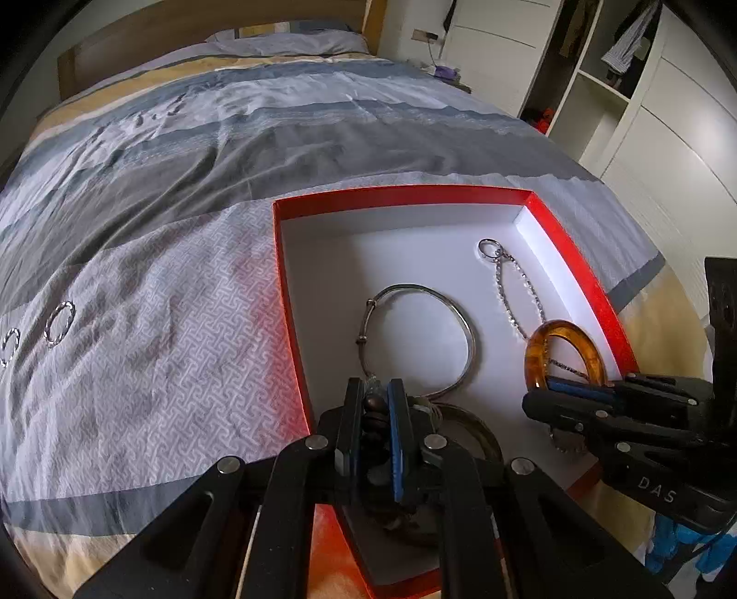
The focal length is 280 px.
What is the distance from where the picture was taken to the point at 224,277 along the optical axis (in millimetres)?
158

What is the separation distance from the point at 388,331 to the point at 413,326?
1.6 centimetres

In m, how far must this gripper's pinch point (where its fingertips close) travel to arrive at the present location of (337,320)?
0.043

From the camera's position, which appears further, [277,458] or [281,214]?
[281,214]

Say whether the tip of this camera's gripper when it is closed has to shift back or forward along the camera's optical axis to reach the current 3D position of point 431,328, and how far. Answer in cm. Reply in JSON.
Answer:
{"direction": "forward", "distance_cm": 3.2}

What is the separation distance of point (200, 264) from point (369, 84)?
58.2 cm

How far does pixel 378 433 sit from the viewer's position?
10.0cm

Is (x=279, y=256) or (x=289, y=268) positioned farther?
(x=289, y=268)

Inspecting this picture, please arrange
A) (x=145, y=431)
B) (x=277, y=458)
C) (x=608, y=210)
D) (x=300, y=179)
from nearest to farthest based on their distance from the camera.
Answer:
(x=277, y=458), (x=145, y=431), (x=300, y=179), (x=608, y=210)

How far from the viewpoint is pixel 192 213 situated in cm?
18.1

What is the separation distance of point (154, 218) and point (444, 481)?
0.851 ft

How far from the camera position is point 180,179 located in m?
0.203

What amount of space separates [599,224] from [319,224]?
360 mm

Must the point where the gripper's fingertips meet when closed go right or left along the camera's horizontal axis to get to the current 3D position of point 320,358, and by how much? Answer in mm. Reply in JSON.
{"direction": "left", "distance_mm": 27}

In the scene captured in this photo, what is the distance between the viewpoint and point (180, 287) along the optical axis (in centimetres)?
14.8

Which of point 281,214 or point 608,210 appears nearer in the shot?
point 281,214

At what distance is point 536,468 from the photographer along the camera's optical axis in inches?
2.51

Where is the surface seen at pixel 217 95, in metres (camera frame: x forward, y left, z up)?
(0.387, 0.326, 0.453)

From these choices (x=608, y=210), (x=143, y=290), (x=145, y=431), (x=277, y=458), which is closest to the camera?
(x=277, y=458)

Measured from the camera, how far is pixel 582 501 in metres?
0.109

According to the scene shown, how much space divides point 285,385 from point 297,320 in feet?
0.121

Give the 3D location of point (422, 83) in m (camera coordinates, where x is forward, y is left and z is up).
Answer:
(0.581, -0.132, 0.633)

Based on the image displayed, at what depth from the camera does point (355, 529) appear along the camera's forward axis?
0.099 meters

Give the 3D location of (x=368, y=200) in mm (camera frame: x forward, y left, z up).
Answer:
(168, 4, 71)

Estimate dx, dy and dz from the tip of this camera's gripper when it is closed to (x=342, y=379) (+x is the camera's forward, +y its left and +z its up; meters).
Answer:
(0.007, 0.016, 0.002)

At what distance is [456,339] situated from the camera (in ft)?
0.530

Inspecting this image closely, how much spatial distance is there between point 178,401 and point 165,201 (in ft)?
0.590
